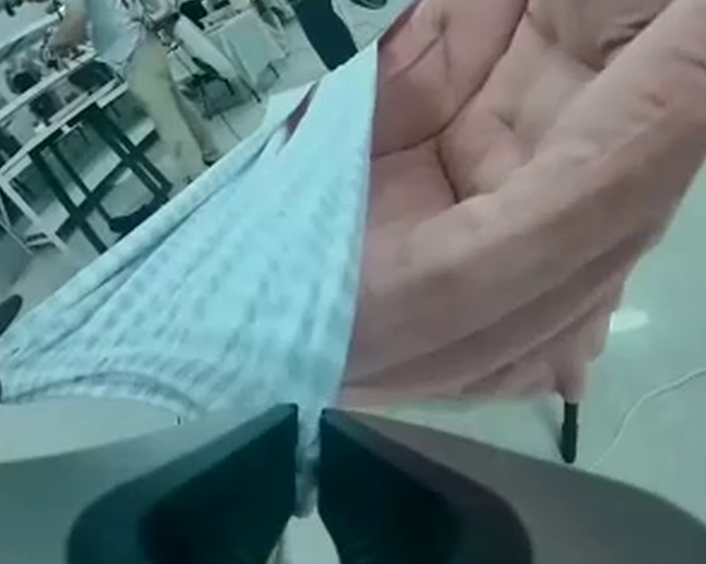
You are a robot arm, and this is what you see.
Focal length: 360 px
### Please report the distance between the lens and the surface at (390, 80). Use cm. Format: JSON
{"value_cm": 60.8}

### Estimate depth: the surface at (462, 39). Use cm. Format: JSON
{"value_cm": 53.1}

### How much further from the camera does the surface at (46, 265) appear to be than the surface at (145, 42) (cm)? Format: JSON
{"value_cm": 81.2}

